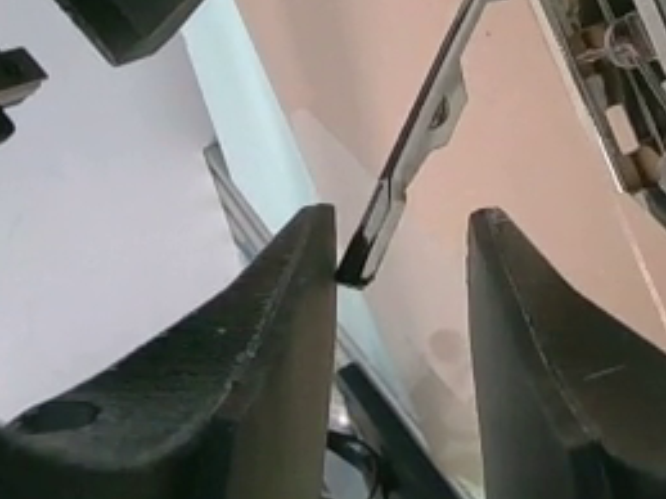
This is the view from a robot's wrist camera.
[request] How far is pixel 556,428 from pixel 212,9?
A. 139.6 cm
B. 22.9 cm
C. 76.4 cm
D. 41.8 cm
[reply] D
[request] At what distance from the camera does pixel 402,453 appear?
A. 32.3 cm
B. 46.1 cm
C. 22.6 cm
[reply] B
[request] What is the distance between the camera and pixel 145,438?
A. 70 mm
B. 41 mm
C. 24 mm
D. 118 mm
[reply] A
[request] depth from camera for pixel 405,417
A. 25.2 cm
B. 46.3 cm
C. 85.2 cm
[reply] B
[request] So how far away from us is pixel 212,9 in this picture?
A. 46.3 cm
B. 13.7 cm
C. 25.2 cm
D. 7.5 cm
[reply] A
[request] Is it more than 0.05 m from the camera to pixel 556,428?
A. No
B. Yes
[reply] B
